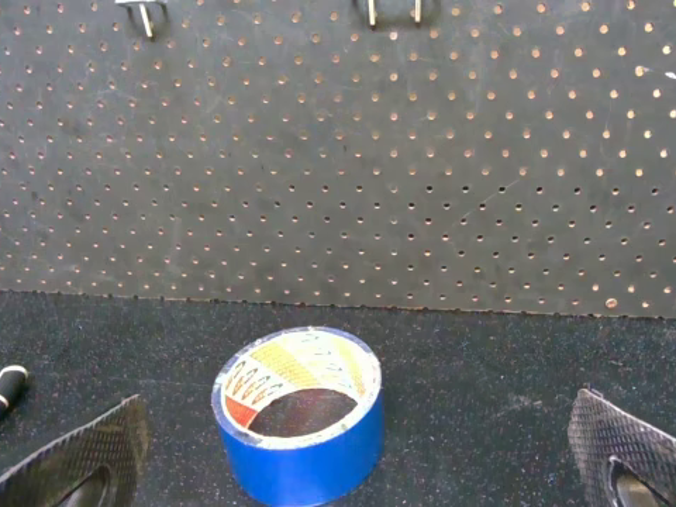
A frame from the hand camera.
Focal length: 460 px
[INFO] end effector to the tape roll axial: 14.2 cm
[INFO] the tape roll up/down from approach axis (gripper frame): Down by 15.1 cm
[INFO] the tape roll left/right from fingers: Left by 4.3 cm
